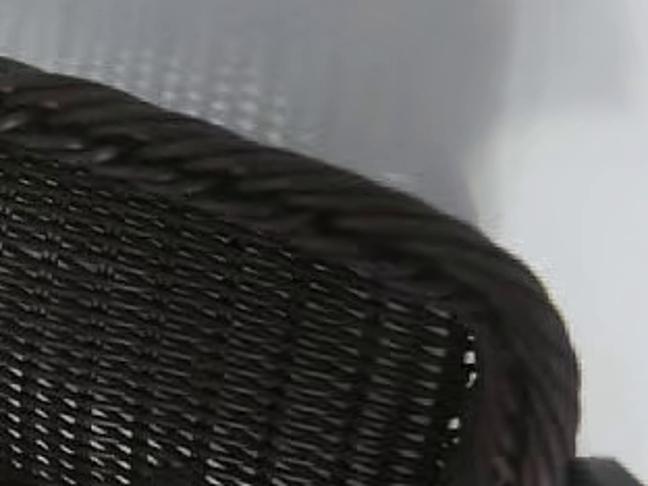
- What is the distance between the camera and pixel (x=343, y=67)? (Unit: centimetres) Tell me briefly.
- 32.8 cm from the camera.
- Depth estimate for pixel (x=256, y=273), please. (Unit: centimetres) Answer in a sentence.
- Its depth is about 33.0 cm.
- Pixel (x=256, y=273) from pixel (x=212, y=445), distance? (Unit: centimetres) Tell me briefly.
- ~5.6 cm
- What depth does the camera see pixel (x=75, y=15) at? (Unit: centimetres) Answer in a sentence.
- It's roughly 36.1 cm from the lens.
